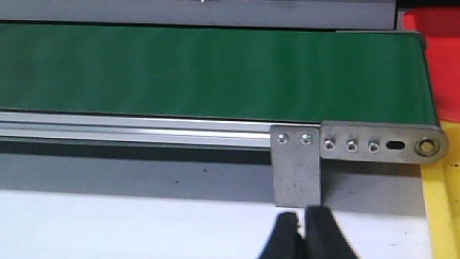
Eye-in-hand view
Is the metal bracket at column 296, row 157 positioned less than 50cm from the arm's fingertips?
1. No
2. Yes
2
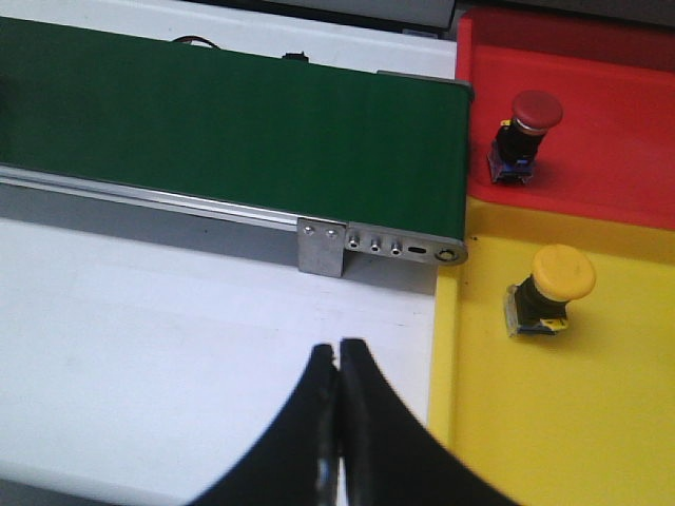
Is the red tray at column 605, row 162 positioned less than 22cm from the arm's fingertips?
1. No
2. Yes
1
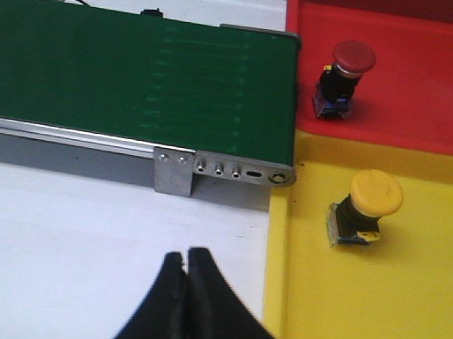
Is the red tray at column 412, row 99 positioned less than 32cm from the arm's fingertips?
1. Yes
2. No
2
